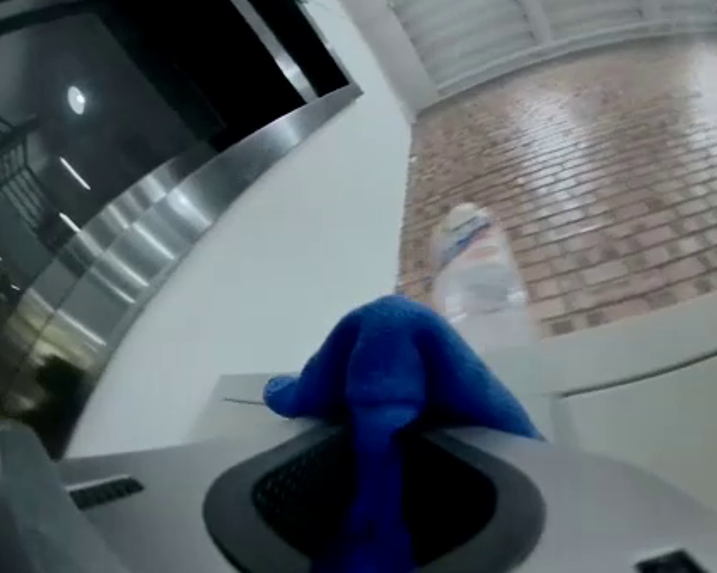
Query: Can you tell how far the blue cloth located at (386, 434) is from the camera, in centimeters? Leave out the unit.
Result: 8.7
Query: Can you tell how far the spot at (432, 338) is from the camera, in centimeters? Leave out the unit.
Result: 9.3
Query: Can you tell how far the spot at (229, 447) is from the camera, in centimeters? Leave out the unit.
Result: 6.4
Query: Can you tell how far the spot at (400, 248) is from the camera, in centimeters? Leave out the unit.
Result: 102.1
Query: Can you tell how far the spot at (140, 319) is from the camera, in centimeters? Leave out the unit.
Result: 26.0
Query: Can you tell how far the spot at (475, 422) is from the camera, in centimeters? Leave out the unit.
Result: 8.3
